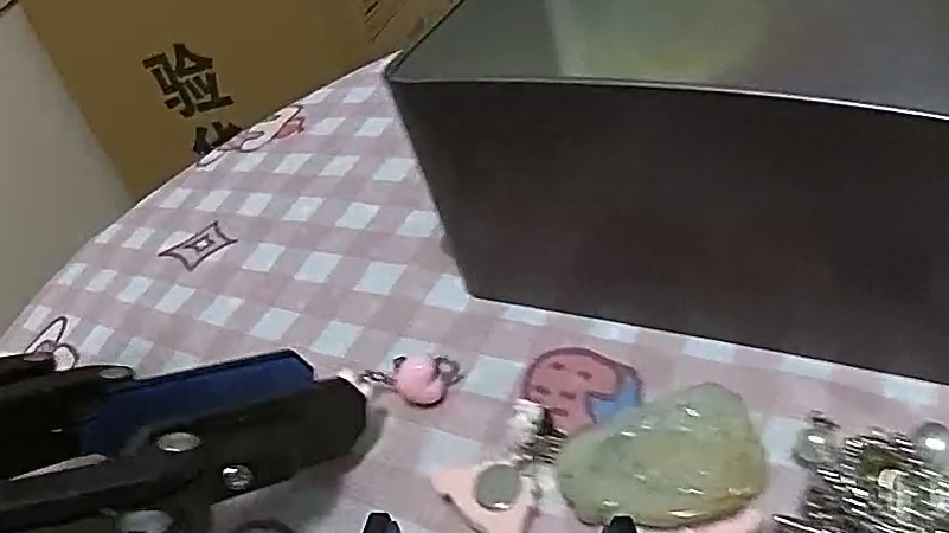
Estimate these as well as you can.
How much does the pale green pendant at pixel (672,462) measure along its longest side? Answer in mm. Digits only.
42
